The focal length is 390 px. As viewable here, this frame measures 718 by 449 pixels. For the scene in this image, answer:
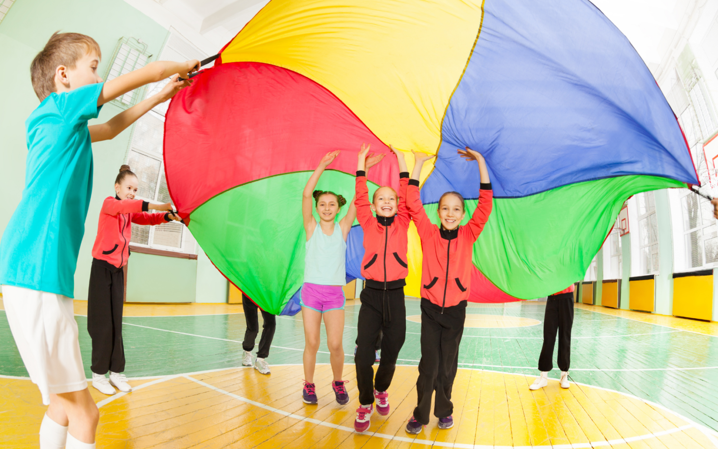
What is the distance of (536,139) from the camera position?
7.77ft

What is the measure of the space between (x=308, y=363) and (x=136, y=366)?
72.1 inches

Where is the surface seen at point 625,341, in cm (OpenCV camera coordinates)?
(440, 193, 642)

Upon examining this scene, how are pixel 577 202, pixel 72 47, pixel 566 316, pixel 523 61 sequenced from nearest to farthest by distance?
pixel 72 47
pixel 523 61
pixel 577 202
pixel 566 316

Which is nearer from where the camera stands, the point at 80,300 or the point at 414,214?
the point at 414,214

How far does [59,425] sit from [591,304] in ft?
70.8

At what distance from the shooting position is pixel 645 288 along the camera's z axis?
525 inches

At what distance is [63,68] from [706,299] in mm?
13329

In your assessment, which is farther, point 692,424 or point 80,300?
point 80,300

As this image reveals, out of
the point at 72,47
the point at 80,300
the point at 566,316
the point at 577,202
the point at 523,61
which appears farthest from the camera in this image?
the point at 80,300

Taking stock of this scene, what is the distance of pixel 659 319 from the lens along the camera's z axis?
10.9m

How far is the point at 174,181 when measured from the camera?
2.82 m

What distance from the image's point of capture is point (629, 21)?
955 cm

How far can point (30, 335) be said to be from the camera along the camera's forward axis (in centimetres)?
108

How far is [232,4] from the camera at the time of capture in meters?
8.35

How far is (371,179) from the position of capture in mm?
3283

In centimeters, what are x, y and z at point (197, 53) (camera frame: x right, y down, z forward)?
(-378, -401, 915)

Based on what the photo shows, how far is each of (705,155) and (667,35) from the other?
3099 millimetres

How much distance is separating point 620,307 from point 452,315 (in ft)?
54.1

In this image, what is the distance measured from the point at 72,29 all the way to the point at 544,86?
8093 millimetres

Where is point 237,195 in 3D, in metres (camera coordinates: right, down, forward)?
(-0.90, -0.22, 2.88)

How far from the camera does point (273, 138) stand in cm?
290
